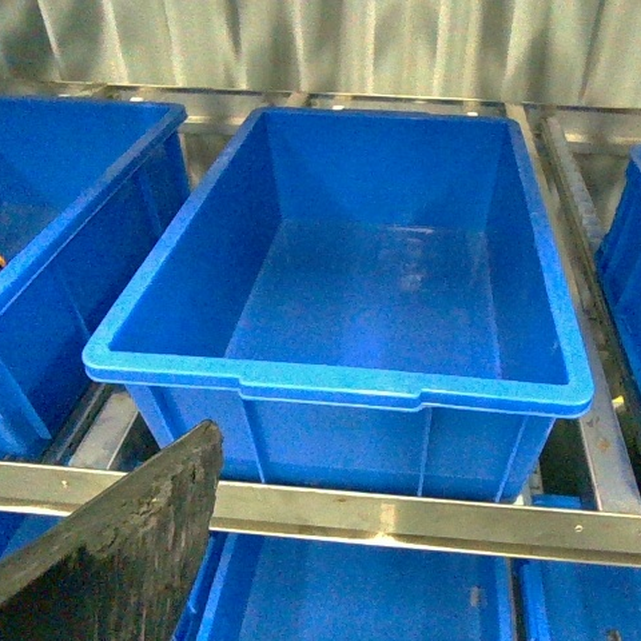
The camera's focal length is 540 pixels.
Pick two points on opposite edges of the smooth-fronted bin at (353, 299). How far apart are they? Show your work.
Real span ~ 34.0 cm
Opposite edges: (132, 280), (573, 316)
Span in pixels = sqrt((573 - 132)**2 + (316 - 280)**2) = 442 px
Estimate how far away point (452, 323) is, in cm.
64.3
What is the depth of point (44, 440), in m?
0.47
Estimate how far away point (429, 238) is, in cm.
80.1
